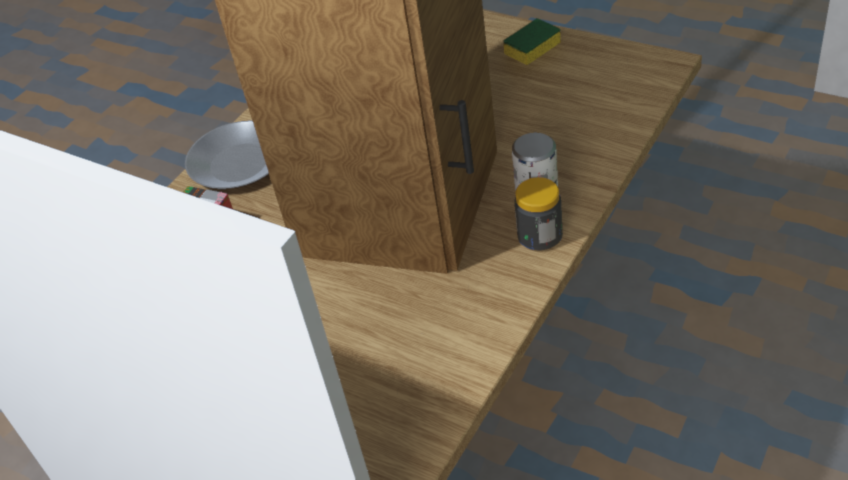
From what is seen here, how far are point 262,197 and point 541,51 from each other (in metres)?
0.585

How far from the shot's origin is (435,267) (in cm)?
152.6

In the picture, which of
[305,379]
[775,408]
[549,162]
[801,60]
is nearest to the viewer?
[305,379]

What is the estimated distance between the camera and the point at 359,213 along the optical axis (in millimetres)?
1485

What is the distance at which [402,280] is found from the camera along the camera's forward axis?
1532 millimetres

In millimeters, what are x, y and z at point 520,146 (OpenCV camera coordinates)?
(144, -140, 1527)

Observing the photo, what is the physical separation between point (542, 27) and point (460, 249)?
22.56 inches

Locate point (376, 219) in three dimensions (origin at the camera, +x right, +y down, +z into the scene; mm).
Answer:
(-69, -30, 1485)

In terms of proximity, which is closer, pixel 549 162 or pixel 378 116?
pixel 378 116

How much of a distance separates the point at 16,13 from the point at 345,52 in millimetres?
3133

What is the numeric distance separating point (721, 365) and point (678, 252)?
37.4cm

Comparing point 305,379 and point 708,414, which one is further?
point 708,414

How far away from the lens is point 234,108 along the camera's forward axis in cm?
333.8

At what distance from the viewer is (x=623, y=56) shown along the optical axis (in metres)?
1.856

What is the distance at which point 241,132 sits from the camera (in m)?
1.817

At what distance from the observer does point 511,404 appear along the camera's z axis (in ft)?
7.787

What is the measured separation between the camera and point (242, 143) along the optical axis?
5.941 ft
